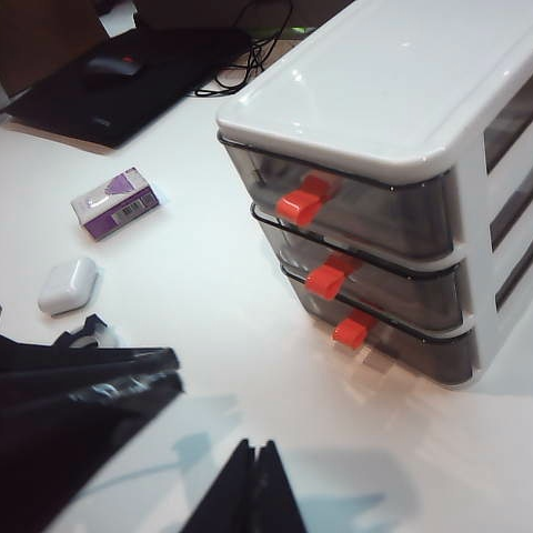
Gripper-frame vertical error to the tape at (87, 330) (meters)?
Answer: down 0.165 m
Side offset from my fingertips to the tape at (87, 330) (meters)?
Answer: left 0.164 m
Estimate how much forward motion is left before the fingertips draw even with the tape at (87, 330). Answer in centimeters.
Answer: 24.0 cm
